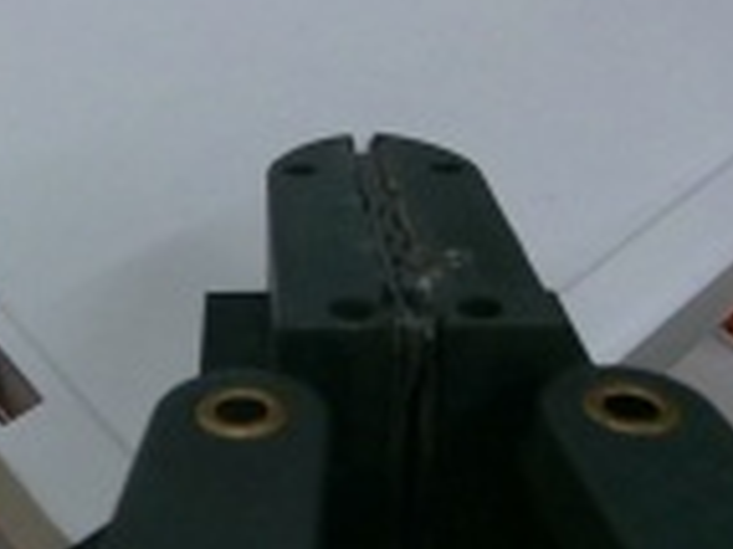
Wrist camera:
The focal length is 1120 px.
Which of these is closer to the viewer: the point at (617, 238) or the point at (633, 474)? point at (633, 474)
i need the depth for the point at (192, 515)
In metres, please. Number only. 0.062
depth from camera for the point at (489, 259)
In metres, please. Number only. 0.084
Of the two, the point at (140, 166) and the point at (720, 33), which is closest to the camera? point at (140, 166)
Give the 3D distance separating the point at (617, 238) and the point at (720, 33). In metres, please. Number only. 0.050
